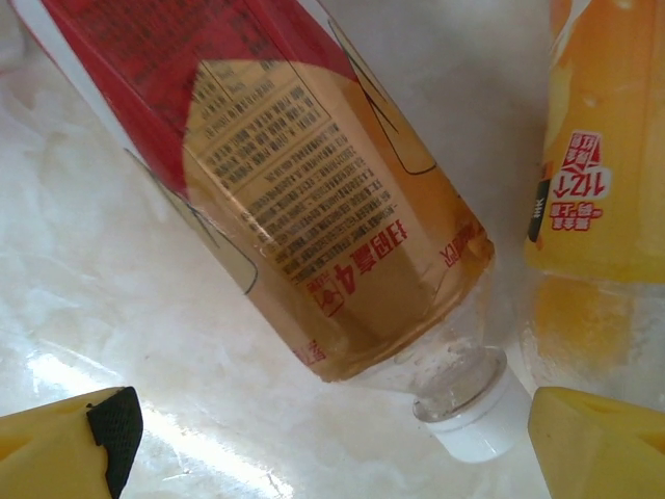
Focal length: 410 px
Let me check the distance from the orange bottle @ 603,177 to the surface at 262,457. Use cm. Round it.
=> 15
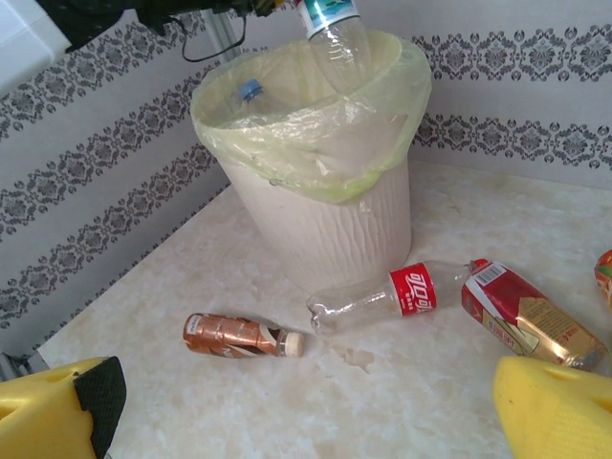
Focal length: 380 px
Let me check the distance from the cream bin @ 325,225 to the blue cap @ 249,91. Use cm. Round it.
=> 24
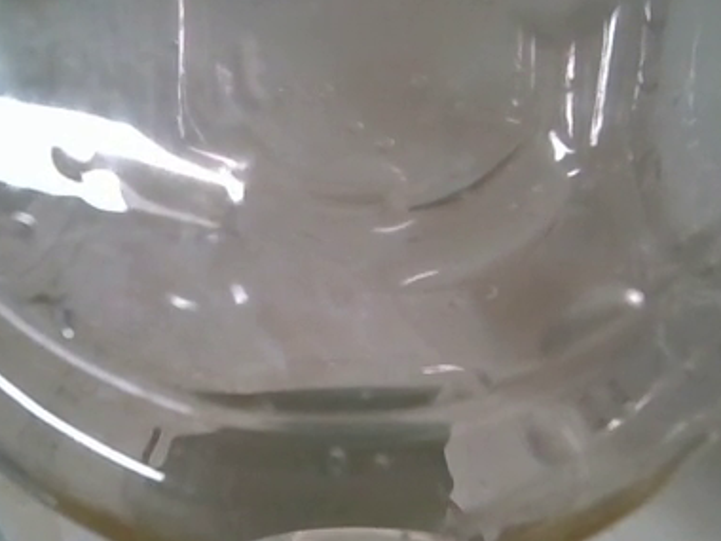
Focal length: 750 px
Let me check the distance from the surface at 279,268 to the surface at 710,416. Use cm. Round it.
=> 12
